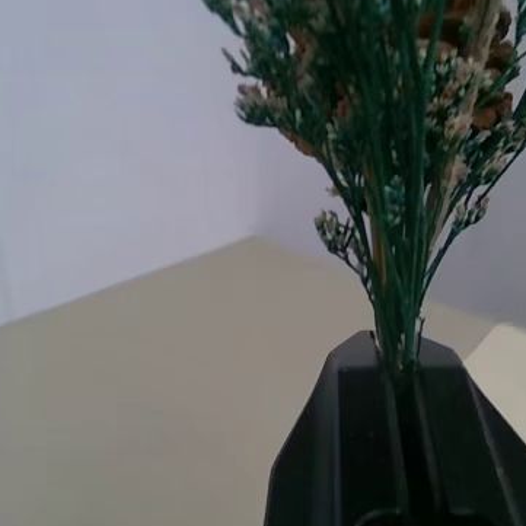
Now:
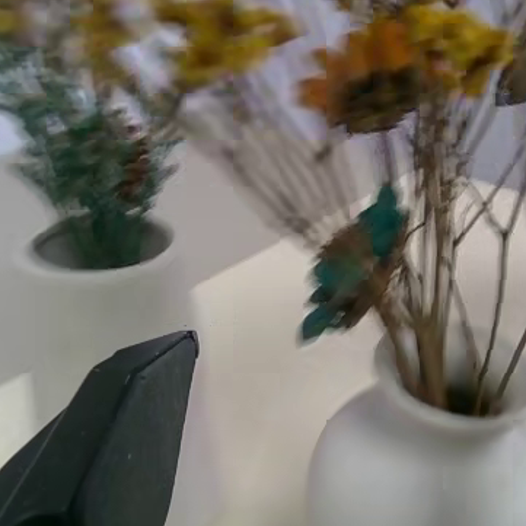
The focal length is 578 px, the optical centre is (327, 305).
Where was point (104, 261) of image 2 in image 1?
out of view
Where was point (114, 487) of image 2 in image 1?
on the gripper
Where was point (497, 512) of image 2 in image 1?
out of view
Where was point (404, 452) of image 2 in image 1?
out of view
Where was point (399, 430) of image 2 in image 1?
out of view
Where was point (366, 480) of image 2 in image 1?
out of view
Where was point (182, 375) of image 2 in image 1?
on the gripper
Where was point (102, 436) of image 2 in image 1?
on the gripper
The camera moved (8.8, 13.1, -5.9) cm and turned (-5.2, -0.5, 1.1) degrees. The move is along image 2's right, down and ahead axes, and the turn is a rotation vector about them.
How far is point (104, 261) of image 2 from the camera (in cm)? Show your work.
Match in image 1: out of view, so can't triangulate
Depth by eye ~ 21.5 cm
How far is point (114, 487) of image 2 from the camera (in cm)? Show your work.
Match in image 1: it moves with the camera, so can't triangulate
Depth by eye ~ 6.7 cm
